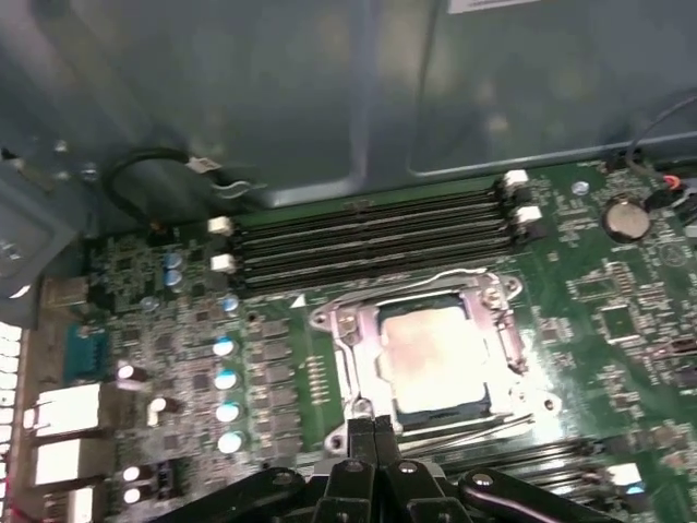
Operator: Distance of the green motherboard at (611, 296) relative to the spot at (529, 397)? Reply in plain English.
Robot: Roughly 0.067 metres in a straight line.
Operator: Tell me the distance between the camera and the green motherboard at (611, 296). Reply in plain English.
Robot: The green motherboard at (611, 296) sits about 0.207 metres away.
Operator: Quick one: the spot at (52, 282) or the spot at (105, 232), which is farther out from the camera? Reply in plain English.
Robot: The spot at (105, 232) is the more distant one.
